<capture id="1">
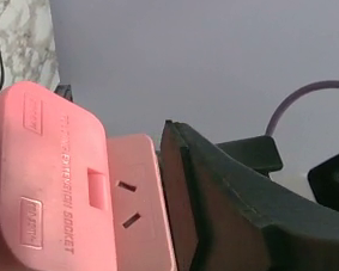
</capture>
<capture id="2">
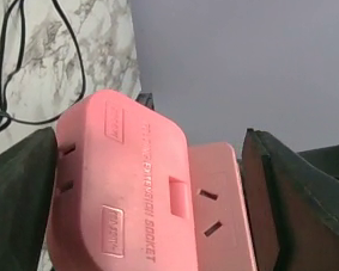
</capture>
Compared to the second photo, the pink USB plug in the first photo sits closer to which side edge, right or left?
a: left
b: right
a
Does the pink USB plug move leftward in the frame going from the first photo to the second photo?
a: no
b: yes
a
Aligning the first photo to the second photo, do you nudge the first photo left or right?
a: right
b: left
a
